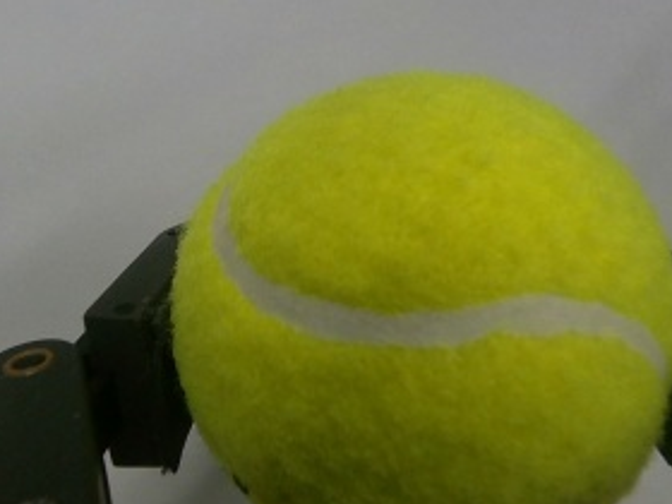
Question: The tennis ball at (428,318) or the point at (82,248): which one is farther away from the camera?
A. the point at (82,248) B. the tennis ball at (428,318)
Answer: A.

Question: What's the depth to the point at (524,447)?
A. 1.9 inches B. 0.4 inches C. 0.9 inches
Answer: A.

Question: Camera-wise, the point at (20,308) or the point at (164,51), which is closer?
A. the point at (164,51) B. the point at (20,308)
Answer: B.

Question: Can you estimate how far the point at (666,222) is from the tennis ball at (428,318)?
A. 50.8 inches B. 26.9 inches C. 14.2 inches D. 7.5 inches
Answer: D.

